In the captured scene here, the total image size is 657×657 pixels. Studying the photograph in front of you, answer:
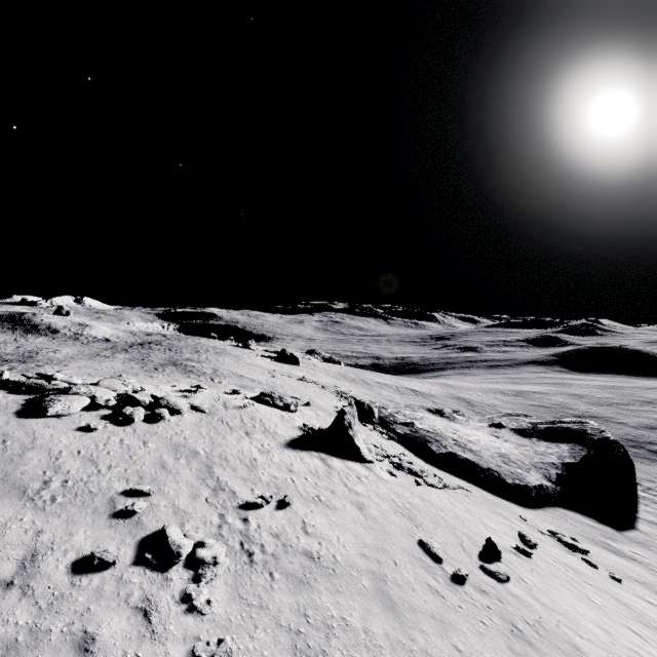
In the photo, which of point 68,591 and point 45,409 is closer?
point 68,591

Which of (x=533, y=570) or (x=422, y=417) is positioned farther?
(x=422, y=417)

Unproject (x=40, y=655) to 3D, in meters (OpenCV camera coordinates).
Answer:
(-5.37, 6.09, 6.12)

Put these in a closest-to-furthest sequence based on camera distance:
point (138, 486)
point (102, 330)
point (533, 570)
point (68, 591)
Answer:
point (68, 591)
point (138, 486)
point (533, 570)
point (102, 330)

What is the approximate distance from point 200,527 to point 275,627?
376 centimetres

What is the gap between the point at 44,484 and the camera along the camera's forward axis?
9.89m

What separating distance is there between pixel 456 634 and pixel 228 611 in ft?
20.7

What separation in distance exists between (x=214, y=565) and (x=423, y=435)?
2517 centimetres

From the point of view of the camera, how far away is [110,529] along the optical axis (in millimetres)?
9211

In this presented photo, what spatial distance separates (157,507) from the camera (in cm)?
1052

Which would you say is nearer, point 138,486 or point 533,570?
point 138,486

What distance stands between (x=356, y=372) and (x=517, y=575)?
65.0m

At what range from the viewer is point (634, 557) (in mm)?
18641

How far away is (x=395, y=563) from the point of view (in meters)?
11.4

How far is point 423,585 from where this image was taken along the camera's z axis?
1068 cm

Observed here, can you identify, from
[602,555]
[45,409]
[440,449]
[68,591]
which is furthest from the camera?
[440,449]

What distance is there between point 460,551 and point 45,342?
69.2 m

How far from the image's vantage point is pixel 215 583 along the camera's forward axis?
338 inches

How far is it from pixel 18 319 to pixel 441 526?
86.8 meters

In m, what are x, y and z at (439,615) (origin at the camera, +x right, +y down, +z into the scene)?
(3.27, 8.43, 9.65)

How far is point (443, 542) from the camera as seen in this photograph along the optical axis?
13680 mm

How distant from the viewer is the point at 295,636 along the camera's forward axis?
7.78 meters

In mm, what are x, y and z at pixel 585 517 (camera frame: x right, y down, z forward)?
(18592, 13693, 23750)
